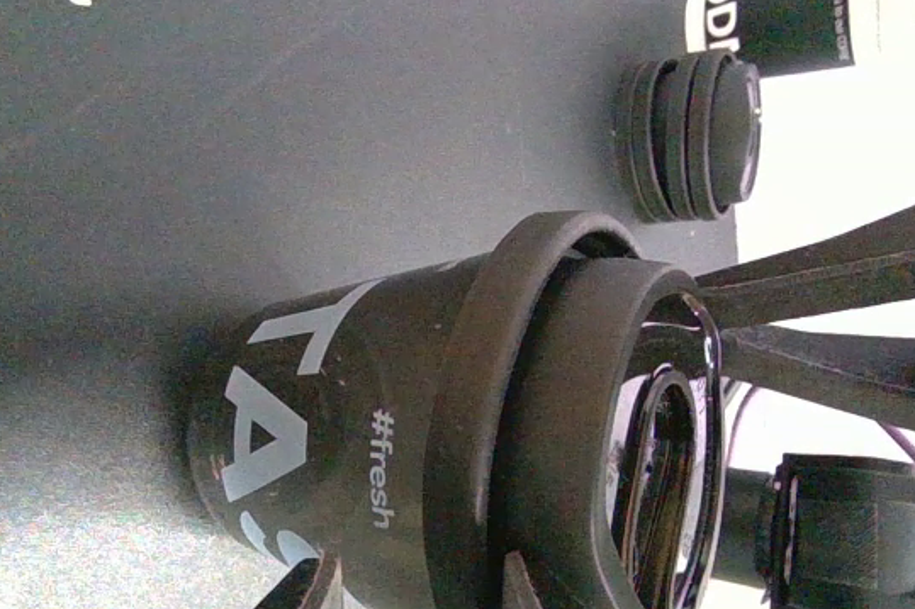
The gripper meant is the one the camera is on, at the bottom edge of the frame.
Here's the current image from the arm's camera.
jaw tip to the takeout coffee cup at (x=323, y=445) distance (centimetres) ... 3.2
